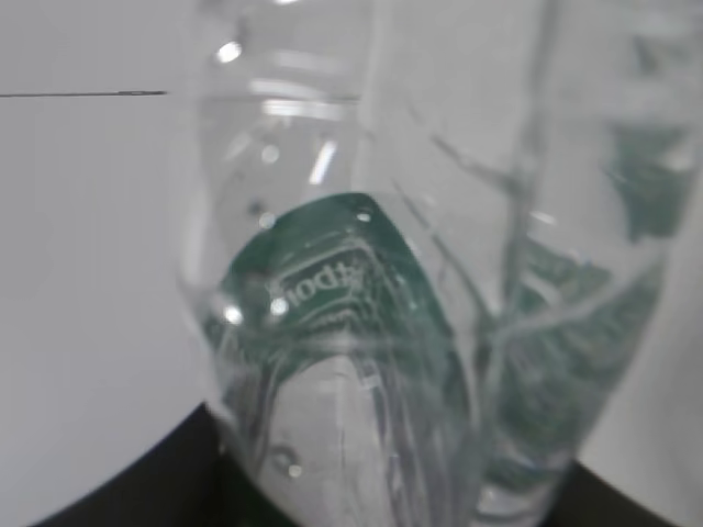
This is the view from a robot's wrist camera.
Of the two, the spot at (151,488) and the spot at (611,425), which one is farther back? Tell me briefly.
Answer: The spot at (611,425), it's more distant.
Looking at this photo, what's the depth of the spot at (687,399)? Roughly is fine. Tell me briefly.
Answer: Looks like 20 cm.
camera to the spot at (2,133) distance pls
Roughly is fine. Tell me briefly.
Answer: 38 cm.
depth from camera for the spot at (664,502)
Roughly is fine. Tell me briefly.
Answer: That's 21 cm.
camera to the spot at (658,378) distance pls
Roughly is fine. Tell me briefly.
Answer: I'd estimate 21 cm.
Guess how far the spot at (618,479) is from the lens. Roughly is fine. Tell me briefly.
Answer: Approximately 24 cm.
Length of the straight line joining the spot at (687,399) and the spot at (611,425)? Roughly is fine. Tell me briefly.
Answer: I'd say 5 cm.
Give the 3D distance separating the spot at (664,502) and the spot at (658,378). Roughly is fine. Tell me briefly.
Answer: Close to 5 cm.
